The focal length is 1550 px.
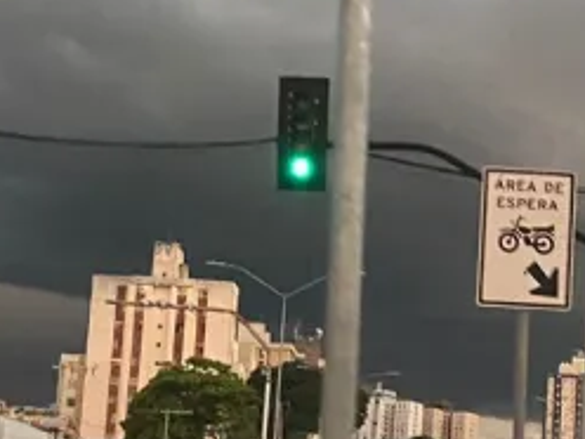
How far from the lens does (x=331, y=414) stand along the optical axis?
24.3ft

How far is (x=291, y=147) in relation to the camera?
14.7 m

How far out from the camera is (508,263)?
11.5 metres

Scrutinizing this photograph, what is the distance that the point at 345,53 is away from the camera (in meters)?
7.53

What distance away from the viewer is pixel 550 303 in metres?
11.2

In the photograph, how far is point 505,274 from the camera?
11.5m

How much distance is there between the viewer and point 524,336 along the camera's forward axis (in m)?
21.3
